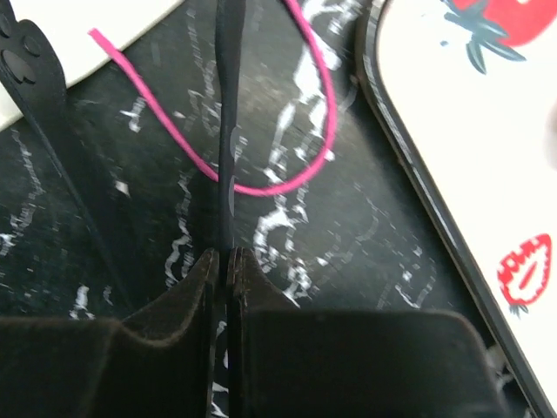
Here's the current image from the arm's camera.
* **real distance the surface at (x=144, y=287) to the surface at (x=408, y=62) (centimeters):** 16.1
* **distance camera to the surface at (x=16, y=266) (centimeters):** 16.9
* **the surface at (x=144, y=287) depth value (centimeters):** 17.7
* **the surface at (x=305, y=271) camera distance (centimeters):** 18.7
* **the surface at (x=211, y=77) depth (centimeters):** 16.8
